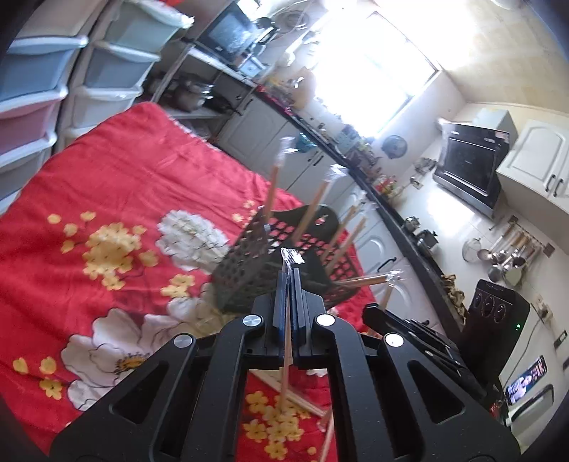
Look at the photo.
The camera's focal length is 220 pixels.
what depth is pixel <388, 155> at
About 2.295 m.
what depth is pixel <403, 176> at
About 2.297 m.
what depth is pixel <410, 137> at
About 2.180 m.
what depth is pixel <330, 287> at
About 0.273 m.
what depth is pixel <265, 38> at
About 1.072 m.
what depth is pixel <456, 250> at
About 1.166 m.
